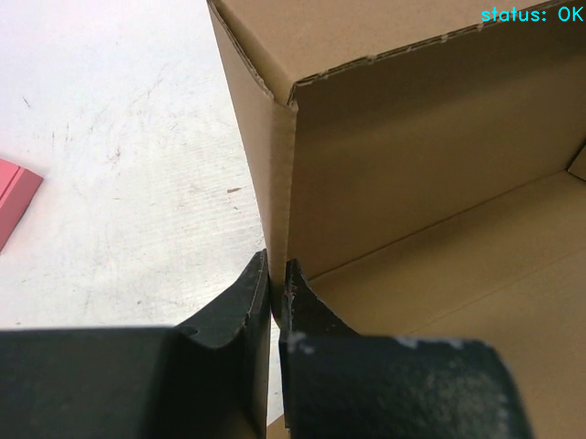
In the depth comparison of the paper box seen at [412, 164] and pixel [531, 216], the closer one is the paper box seen at [412, 164].
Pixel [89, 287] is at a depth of 30.8 centimeters.
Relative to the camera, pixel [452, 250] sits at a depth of 24.7 centimeters.
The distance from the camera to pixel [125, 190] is 33.1 centimeters.
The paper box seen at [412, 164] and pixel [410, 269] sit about 8.1 centimeters from each other.
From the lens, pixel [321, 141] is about 15.9 centimeters away.
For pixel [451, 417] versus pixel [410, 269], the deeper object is pixel [410, 269].
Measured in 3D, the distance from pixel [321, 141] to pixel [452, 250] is 14.2 centimeters.
